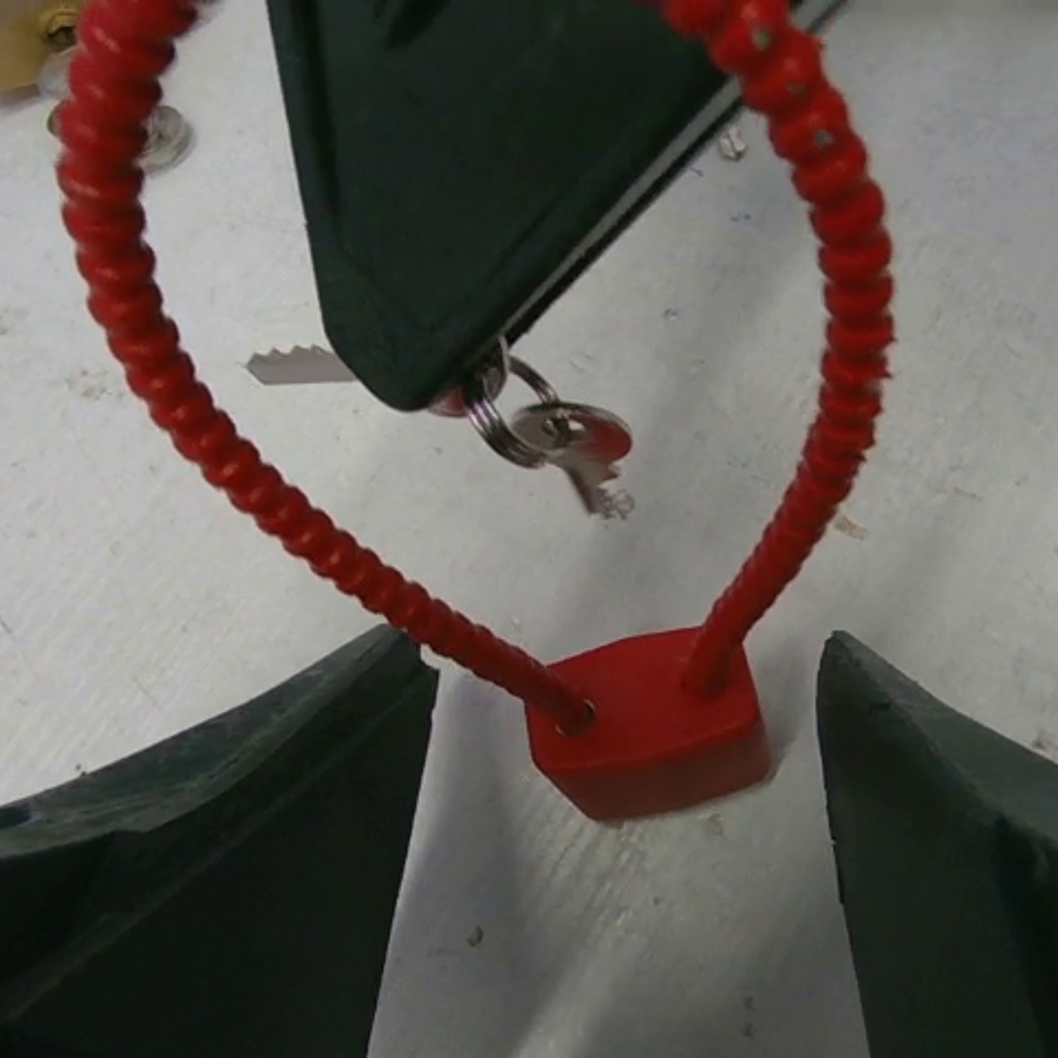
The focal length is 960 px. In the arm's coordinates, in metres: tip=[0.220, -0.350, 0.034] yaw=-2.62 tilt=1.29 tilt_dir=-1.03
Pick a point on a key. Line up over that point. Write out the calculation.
Key: pixel (578, 435)
Where the gripper would land: (614, 648)
Error right in the image ≈ 0.001 m
Error up in the image ≈ 0.009 m
Image right, in the arm's axes = (cos(yaw), sin(yaw)) = (cos(-2.62), sin(-2.62)) = (-0.867, -0.498)
Image up, in the arm's axes = (-sin(yaw), cos(yaw)) = (0.498, -0.867)
Move = error right × image right + error up × image up = 0.001 × (-0.867, -0.498) + 0.009 × (0.498, -0.867) = (0.004, -0.008) m
Target = tip + move = (0.220, -0.350) + (0.004, -0.008) = (0.224, -0.358) m
Length of the move = √(0.004² + (-0.008)²) = 0.009 m
Lined up before the move (within 0.02 m)? 0.009 < 0.02, so yes
